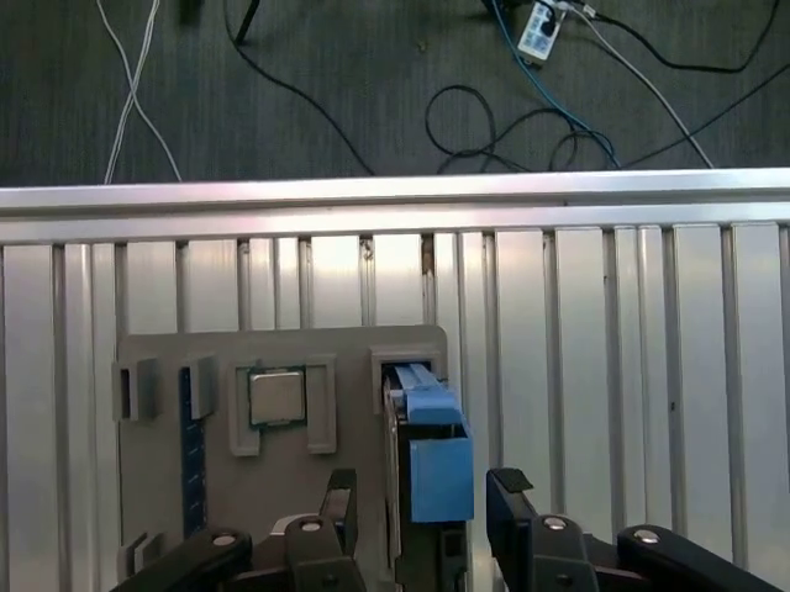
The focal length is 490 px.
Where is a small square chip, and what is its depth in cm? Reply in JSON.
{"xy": [277, 397], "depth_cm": 29.7}
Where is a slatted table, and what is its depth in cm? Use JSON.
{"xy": [642, 370], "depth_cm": 32.3}
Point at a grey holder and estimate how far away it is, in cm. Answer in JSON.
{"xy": [353, 352], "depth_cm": 30.8}
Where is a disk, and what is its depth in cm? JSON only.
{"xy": [433, 464], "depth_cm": 15.8}
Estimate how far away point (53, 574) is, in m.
0.311
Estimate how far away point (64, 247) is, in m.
0.320
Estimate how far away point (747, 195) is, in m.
0.323
